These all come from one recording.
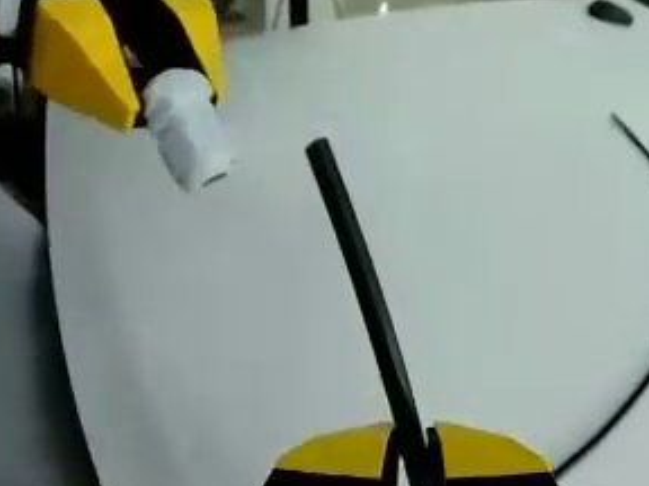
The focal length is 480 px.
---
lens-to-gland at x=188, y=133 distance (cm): 11.4
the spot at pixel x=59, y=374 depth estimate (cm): 28.7
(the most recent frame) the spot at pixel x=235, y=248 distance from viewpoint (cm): 34.9
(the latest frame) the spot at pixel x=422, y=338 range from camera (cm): 29.9
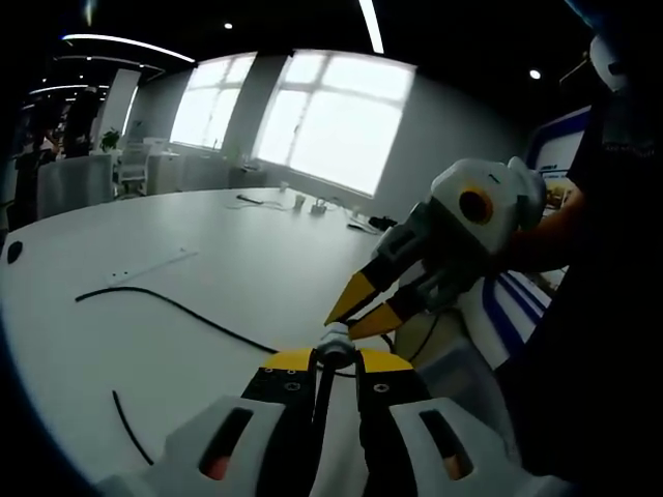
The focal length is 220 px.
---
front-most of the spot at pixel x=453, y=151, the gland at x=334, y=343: gland at x=334, y=343
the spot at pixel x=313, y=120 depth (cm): 237.3
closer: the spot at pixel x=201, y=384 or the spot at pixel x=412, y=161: spot at pixel x=201, y=384
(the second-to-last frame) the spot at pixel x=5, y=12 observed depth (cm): 11.3
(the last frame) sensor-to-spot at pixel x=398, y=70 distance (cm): 188.5
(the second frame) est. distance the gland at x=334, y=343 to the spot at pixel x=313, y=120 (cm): 282.3
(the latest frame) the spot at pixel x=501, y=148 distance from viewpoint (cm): 173.2
